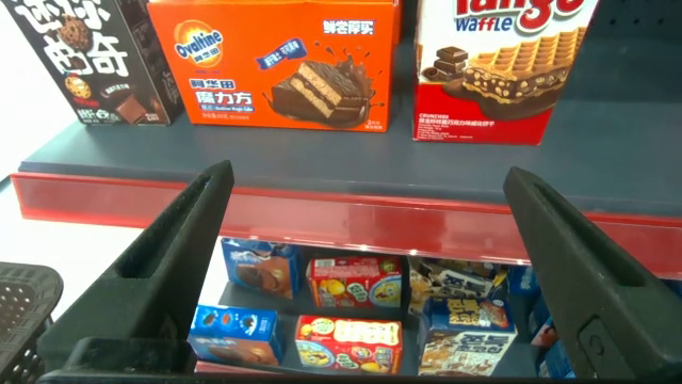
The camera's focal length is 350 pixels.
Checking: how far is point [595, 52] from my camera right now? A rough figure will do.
38 cm
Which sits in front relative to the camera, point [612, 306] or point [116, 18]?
Point [612, 306]
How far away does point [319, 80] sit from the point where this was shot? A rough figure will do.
26 cm
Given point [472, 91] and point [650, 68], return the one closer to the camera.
Point [472, 91]
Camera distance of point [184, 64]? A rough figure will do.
27 cm
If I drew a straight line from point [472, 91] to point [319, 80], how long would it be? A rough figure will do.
11 cm
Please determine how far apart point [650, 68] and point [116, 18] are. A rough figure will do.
49 cm
